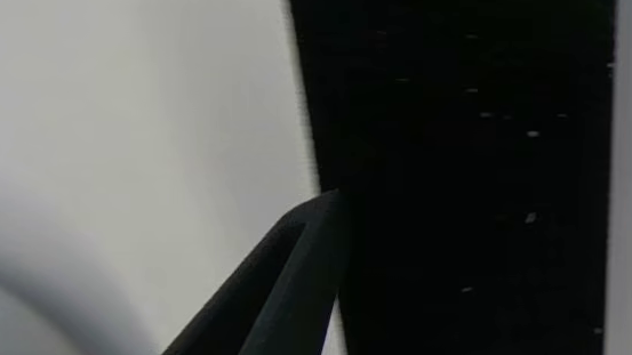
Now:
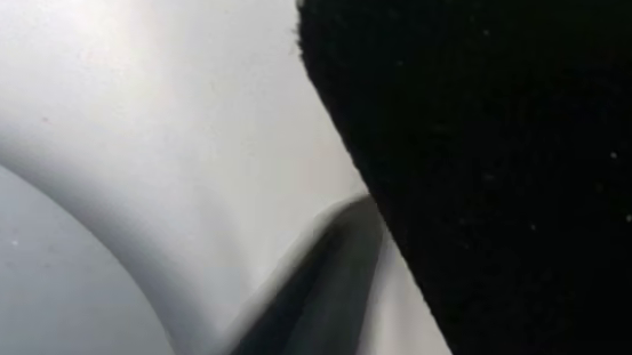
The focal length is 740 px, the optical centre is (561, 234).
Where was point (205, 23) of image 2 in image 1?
[39, 116]
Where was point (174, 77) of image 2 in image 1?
[35, 163]
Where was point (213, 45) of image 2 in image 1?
[51, 130]
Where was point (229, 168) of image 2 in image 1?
[99, 221]
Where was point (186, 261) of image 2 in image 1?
[96, 305]
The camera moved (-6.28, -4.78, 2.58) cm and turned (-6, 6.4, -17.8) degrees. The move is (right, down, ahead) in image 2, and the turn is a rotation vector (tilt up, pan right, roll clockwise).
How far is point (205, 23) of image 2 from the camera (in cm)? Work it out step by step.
In image 1: (39, 116)
Lens distortion: too large to triangulate
Depth ~ 12.9 cm
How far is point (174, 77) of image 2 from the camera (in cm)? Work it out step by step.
In image 1: (35, 163)
Lens distortion: too large to triangulate
Depth ~ 13.4 cm
